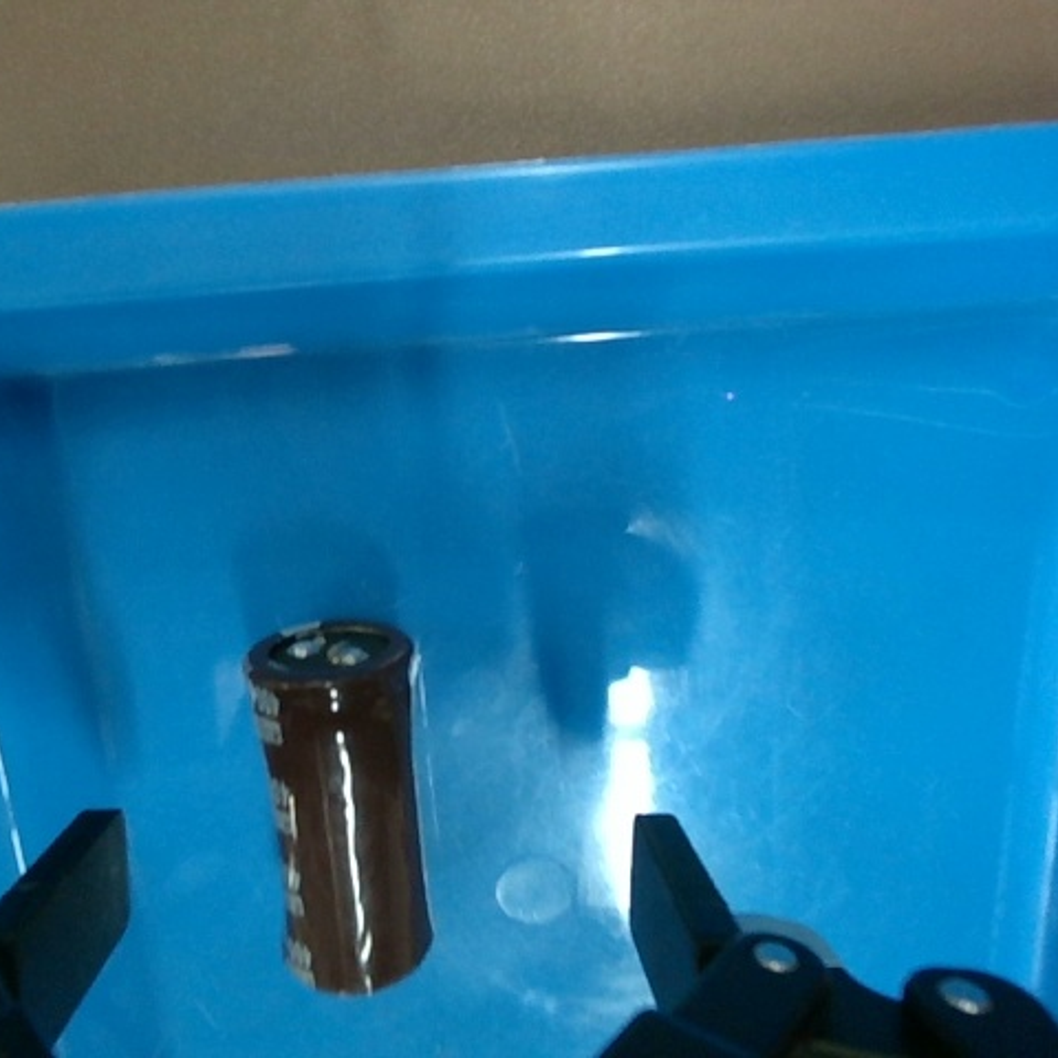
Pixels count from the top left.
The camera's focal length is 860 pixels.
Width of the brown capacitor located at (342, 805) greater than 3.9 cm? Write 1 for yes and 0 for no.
0
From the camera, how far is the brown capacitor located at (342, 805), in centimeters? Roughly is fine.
roughly 14 cm
